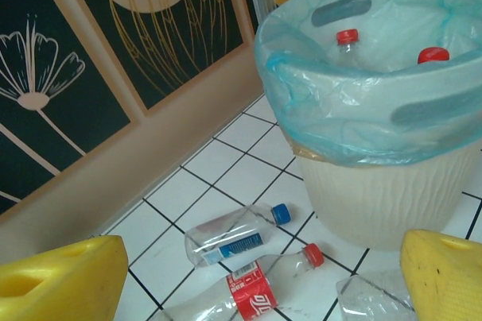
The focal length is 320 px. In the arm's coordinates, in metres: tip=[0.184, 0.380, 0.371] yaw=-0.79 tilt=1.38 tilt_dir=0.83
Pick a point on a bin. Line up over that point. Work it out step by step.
Bin: pixel (382, 194)
Where the gripper would land: below the picture
Gap right in the picture ≈ 0.086 m
Gap up in the picture ≈ 0.174 m
Picture right, in the arm's axes = (cos(yaw), sin(yaw)) = (cos(-0.79), sin(-0.79)) = (0.704, -0.710)
Picture up, in the arm's axes = (-sin(yaw), cos(yaw)) = (0.710, 0.704)
Move = gap right × picture right + gap up × picture up = 0.086 × (0.704, -0.710) + 0.174 × (0.710, 0.704) = (0.184, 0.061) m
New position = tip + move = (0.184, 0.380) + (0.184, 0.061) = (0.368, 0.441) m
Distance to move = √(0.184² + 0.061²) = 0.194 m
Lined up already (within 0.02 m)? 0.194 ≥ 0.02, so no
